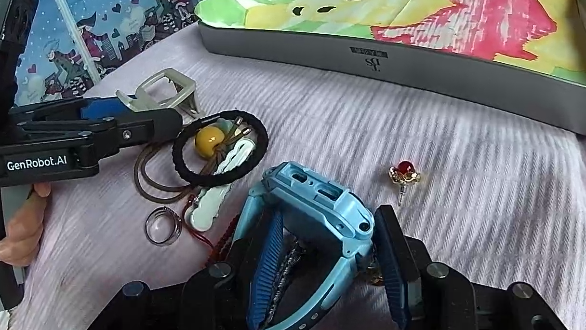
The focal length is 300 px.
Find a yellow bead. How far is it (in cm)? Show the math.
Position in the image: (208, 136)
Edges: (198, 153), (217, 126)
Size in the image = sqrt((217 - 198)^2 + (153 - 126)^2) = 33 px
True size: about 1.8 cm
Distance = focal length * true size / size in the image = 300 * 1.8 / 33 = 16.4 cm
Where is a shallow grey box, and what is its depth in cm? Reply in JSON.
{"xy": [492, 79], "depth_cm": 13.5}
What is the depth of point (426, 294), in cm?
6.9
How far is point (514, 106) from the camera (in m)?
0.137
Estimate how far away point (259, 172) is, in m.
0.149
